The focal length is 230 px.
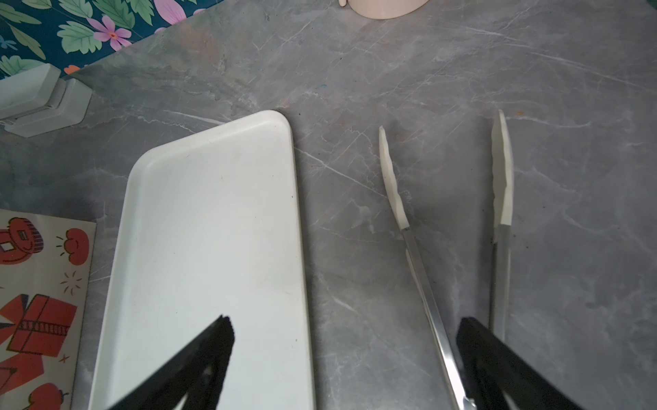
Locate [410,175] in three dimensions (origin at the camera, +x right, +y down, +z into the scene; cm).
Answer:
(6.3, -2.0, 21.7)

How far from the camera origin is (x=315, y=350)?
0.631 ft

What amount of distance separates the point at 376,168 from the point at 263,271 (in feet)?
0.470

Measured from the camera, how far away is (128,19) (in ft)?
1.339

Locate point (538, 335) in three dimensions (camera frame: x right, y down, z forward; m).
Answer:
(0.136, 0.091, 0.161)

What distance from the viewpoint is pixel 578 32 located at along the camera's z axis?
0.218 meters

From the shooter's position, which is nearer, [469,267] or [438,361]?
[438,361]

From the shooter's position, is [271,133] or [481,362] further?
[271,133]

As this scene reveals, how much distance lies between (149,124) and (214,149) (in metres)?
0.139

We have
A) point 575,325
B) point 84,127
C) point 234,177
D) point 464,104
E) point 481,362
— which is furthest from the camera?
point 84,127

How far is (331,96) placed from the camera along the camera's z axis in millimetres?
266

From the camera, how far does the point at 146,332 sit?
23.2cm

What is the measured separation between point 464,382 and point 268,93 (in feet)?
1.027

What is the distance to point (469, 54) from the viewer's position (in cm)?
23.9

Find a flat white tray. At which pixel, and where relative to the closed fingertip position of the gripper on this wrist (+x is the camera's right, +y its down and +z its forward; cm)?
(214, 213), offset (-14.2, -3.4, 16.0)

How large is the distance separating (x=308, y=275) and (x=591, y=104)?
0.929 feet

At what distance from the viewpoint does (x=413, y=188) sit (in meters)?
0.213

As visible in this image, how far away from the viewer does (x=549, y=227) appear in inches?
7.03
